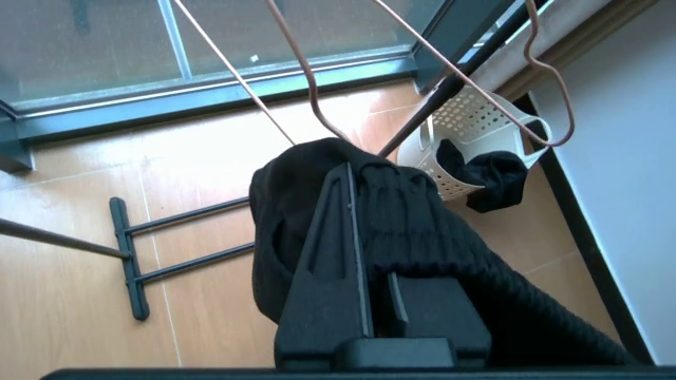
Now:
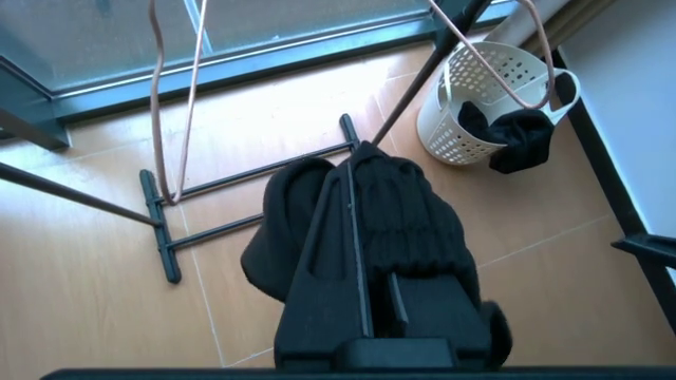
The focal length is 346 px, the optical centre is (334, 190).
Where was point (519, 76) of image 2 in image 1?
[494, 119]
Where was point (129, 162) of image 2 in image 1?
[98, 188]
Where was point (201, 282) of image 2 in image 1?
[170, 318]
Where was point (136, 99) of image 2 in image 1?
[110, 123]
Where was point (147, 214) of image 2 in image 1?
[115, 245]
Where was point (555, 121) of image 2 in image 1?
[528, 166]
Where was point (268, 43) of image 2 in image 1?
[252, 73]
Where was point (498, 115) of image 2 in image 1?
[474, 154]
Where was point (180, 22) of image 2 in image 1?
[163, 49]
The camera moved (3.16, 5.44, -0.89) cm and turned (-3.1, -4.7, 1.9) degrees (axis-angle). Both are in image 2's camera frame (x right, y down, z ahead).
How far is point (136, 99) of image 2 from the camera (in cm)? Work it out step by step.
Match in image 1: (110, 123)
Lens distortion: small
Without the rotation = (110, 123) rotated by (3.1, 4.7, -1.9) degrees = (144, 114)
Disparity in y = 114 - 99 = 15 px
Pixels from centre = 114 - 190 = -76 px
Depth = (focal length × move down - pixels from centre × move ahead) / disparity = (346 × 5.44 - (-76) × (-0.89)) / 15 = (1882.24 - 67.64) / 15 = 1814.6 / 15 = 121.0 cm
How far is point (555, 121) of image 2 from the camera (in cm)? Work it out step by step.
Match in image 1: (528, 166)
Lens distortion: small
Without the rotation = (528, 166) rotated by (3.1, 4.7, -1.9) degrees = (567, 138)
Disparity in y = 138 - 121 = 17 px
Pixels from centre = 138 - 190 = -52 px
Depth = (focal length × move down - pixels from centre × move ahead) / disparity = (346 × 5.44 - (-52) × (-0.89)) / 17 = (1882.24 - 46.28) / 17 = 1835.96 / 17 = 108.0 cm
